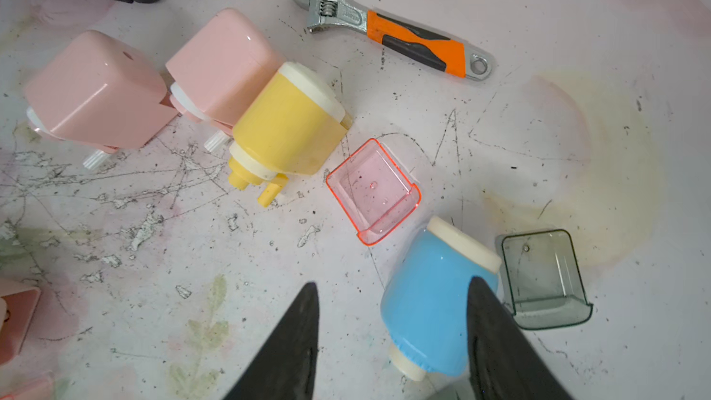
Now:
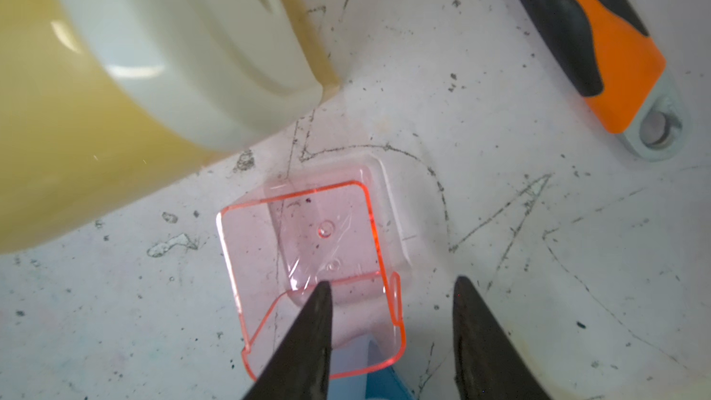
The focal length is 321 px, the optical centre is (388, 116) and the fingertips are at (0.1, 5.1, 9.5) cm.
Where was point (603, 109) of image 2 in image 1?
[452, 72]
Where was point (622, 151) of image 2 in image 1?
[477, 83]
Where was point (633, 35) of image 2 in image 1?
[444, 42]
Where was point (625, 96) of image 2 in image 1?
[456, 62]
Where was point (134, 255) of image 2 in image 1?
[292, 251]
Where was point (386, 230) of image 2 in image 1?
[400, 171]
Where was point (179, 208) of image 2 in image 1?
[306, 213]
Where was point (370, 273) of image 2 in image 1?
[404, 196]
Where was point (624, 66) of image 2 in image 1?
[448, 52]
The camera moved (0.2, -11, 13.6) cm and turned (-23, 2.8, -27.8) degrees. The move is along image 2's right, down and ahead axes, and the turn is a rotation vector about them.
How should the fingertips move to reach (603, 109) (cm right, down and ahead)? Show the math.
Match in image 1: (452, 72)
Lens distortion: small
Corrected for the turn = (452, 72) rotated by (23, -2.8, 27.8) degrees = (491, -30)
Parallax in y = -30 - 109 = -139 px
Pixels from centre = -30 - 116 = -146 px
Depth = (focal length * move down - pixels from centre * move ahead) / parallax = (321 * (-11) - (-146) * 13.6) / (-139) = (-3531 - (-1985.6)) / (-139) = -1545.4 / (-139) = 11.1 cm
Right of the camera = (x - centre x) * depth / focal length = (603 - 388) * 11.1 / 321 = 7.4 cm
Down from the camera = (y - centre y) * depth / focal length = (109 - 116) * 11.1 / 321 = -0.2 cm
Offset = (right, down, depth) - fingertips = (7.4, -0.2, 11.1) - (0.1, 5.1, 9.5) = (7.3, -5.3, 1.6) cm
Would closing now pinch that exact spot? no
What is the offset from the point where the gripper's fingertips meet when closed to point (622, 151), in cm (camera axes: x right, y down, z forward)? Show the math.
Match in image 1: (477, 83)
Lens distortion: small
Corrected for the turn = (477, 83) rotated by (23, -2.8, 27.8) degrees = (507, -5)
Parallax in y = -5 - 151 = -156 px
Pixels from centre = -5 - 116 = -121 px
Depth = (focal length * move down - pixels from centre * move ahead) / parallax = (321 * (-11) - (-121) * 13.6) / (-156) = (-3531 - (-1645.6)) / (-156) = -1885.4 / (-156) = 12.1 cm
Right of the camera = (x - centre x) * depth / focal length = (622 - 388) * 12.1 / 321 = 8.8 cm
Down from the camera = (y - centre y) * depth / focal length = (151 - 116) * 12.1 / 321 = 1.3 cm
Offset = (right, down, depth) - fingertips = (8.8, 1.3, 12.1) - (0.1, 5.1, 9.5) = (8.7, -3.8, 2.6) cm
Would closing now pinch that exact spot? no
